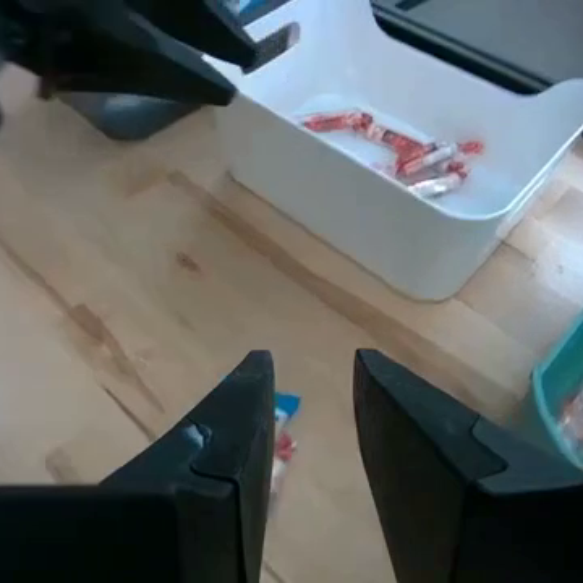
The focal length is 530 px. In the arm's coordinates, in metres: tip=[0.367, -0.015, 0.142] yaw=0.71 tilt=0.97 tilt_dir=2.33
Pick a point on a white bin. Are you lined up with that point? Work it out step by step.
White bin: pixel (420, 242)
Going straight down, the gripper lands at: (319, 528)
Offset right in the picture ≈ 0.054 m
Offset up in the picture ≈ 0.120 m
Picture right, in the arm's axes = (cos(yaw), sin(yaw)) = (cos(0.71), sin(0.71)) = (0.758, 0.652)
Picture up, in the arm's axes = (-sin(yaw), cos(yaw)) = (-0.652, 0.758)
Move = offset right × picture right + offset up × picture up = 0.054 × (0.758, 0.652) + 0.120 × (-0.652, 0.758) = (-0.037, 0.126) m
New position = tip + move = (0.367, -0.015) + (-0.037, 0.126) = (0.330, 0.111) m
Distance to move = √((-0.037)² + 0.126²) = 0.131 m
Lined up (within 0.02 m)? 0.131 ≥ 0.02, so no
